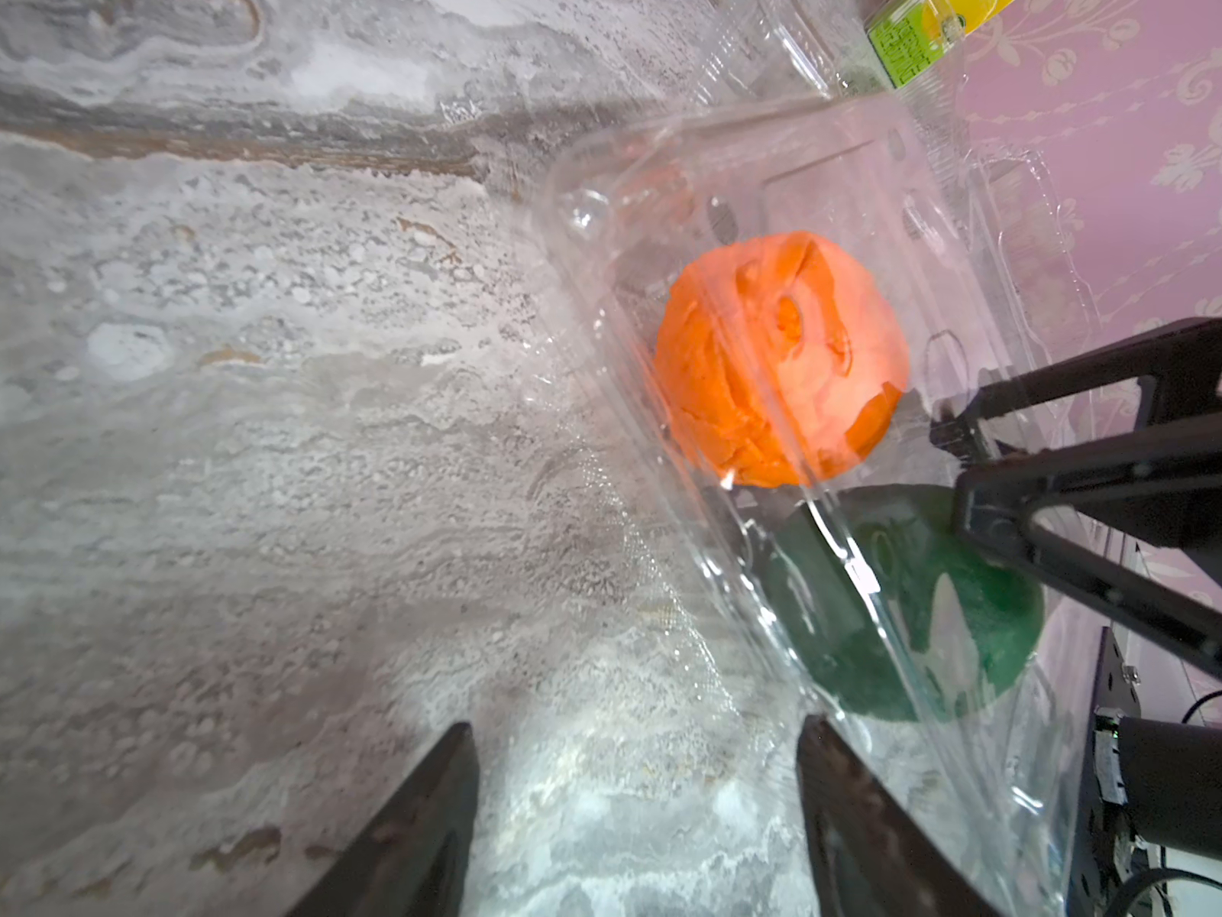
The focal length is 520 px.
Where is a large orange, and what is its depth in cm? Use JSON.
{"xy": [780, 326], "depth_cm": 12.6}
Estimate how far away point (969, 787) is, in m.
0.231
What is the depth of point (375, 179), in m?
0.124
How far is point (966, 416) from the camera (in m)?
0.177
